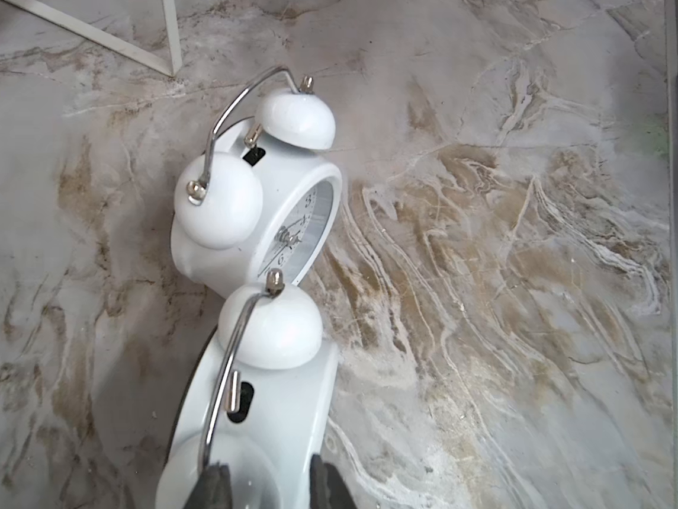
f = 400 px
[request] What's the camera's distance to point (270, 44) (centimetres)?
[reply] 32.4 cm
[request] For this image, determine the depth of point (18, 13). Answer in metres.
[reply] 0.275 m
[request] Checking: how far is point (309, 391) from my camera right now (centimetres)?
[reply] 12.3 cm
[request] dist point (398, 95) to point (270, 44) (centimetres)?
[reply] 11.1 cm
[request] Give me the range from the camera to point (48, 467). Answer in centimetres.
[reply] 16.5 cm
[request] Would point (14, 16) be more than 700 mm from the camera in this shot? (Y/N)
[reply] N
